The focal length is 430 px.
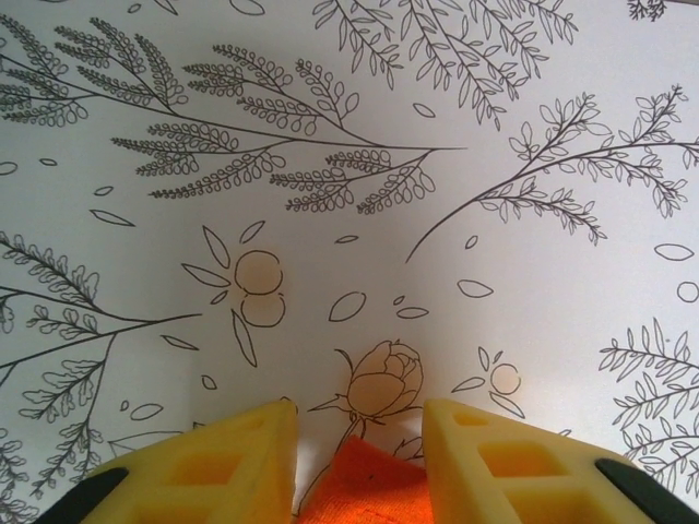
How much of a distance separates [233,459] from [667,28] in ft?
0.483

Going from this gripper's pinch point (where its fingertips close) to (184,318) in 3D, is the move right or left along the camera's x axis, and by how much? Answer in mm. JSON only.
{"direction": "left", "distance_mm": 39}

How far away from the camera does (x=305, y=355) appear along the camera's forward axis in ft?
0.316

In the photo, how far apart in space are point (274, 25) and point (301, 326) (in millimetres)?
70

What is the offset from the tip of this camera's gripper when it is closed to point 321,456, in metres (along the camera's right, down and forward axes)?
(-0.009, 0.010, 0.002)

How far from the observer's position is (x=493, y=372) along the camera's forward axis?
4.03 inches

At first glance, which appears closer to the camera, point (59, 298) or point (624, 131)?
point (59, 298)

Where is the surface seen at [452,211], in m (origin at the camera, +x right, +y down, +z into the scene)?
(0.024, -0.012, 0.102)

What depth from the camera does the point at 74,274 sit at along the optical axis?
9.0 centimetres

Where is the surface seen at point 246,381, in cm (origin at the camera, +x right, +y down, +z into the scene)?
(-2.4, 2.6, 9.4)

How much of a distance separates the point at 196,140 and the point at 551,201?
0.283ft

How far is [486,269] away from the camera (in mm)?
103

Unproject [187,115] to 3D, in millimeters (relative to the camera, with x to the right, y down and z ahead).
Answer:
(-37, -33, 94)

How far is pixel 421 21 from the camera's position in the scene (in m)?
0.103

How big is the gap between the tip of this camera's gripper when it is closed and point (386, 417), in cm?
0.8

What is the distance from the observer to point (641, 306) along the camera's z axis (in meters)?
0.109

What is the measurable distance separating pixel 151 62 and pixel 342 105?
0.043 m

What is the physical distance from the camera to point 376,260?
99 millimetres

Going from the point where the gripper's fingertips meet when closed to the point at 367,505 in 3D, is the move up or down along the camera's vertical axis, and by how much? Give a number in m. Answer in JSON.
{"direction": "down", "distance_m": 0.021}

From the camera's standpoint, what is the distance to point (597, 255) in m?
0.107

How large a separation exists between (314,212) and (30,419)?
0.242ft

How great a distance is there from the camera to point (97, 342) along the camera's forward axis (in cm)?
9.0
